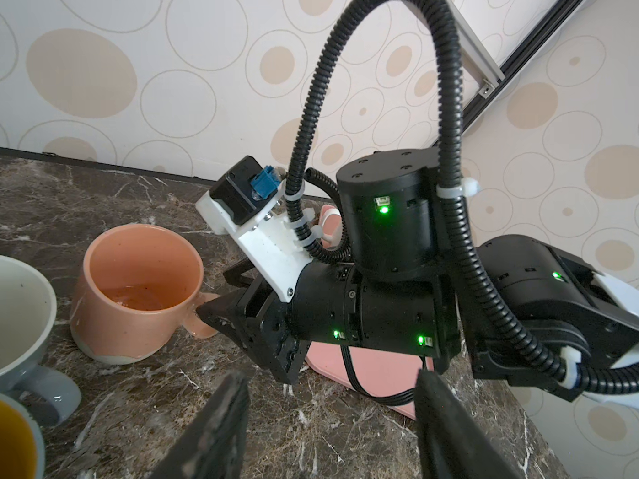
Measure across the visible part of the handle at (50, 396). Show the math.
Actual size ≈ 3.4 cm
Edges: (27, 373), (69, 415)
Size in pixels = sqrt((69 - 27)^2 + (415 - 373)^2) = 59 px
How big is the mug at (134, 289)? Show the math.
Actual size ≈ 10.8 cm
Edges: (114, 227), (155, 351)
Size in pixels = sqrt((155 - 114)^2 + (351 - 227)^2) = 131 px
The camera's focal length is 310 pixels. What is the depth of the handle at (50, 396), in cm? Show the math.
Distance = focal length * actual size / size in pixels = 310 * 3.4 / 59 = 17.9 cm
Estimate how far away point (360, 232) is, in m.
0.182
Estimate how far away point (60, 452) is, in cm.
22.7
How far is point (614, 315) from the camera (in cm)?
16.6
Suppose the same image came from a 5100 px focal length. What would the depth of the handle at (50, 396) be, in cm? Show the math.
Distance = focal length * actual size / size in pixels = 5100 * 3.4 / 59 = 293.9 cm
